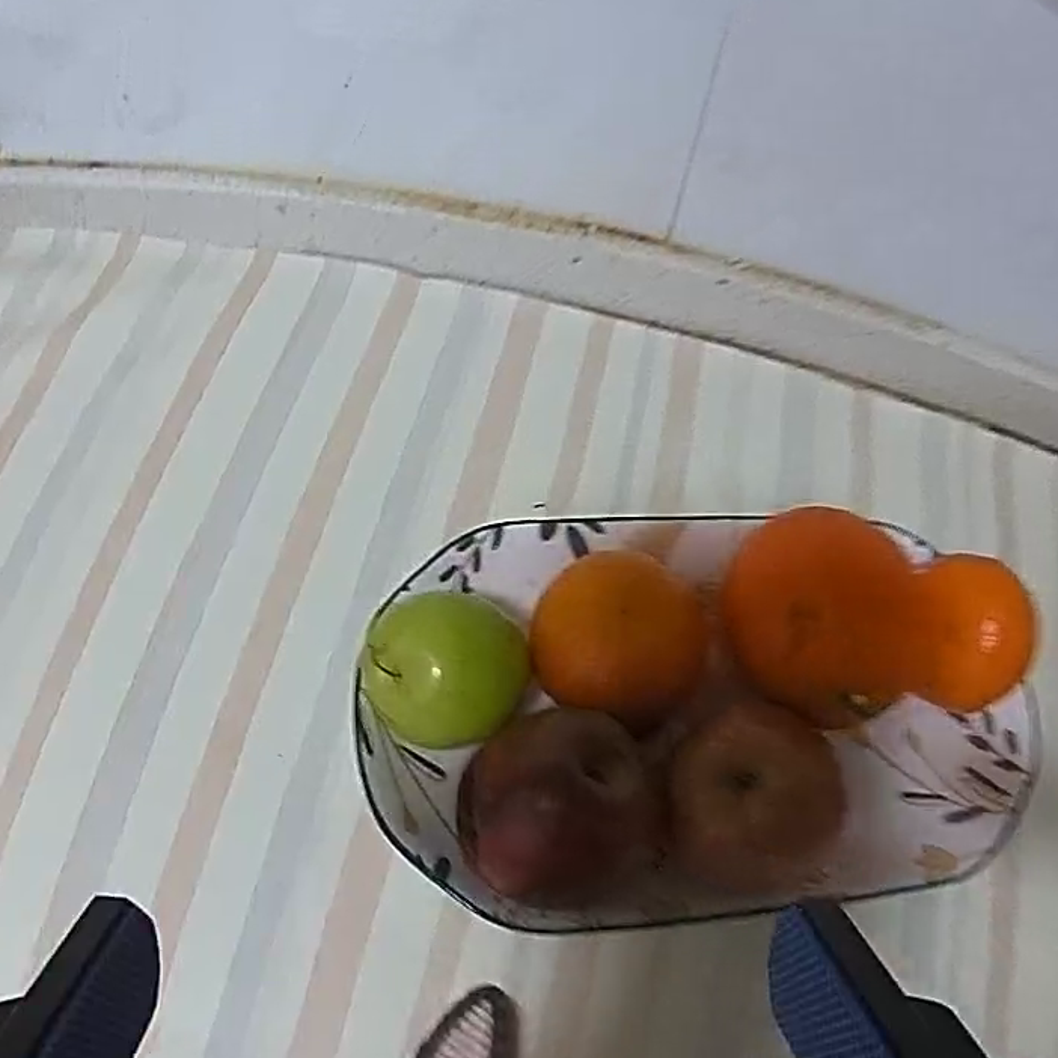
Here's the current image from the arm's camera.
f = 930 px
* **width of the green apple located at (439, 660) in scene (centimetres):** 5.5
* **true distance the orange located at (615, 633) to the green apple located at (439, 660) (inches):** 2.4
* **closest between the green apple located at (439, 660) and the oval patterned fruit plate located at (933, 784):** green apple
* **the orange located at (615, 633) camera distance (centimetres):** 30.6
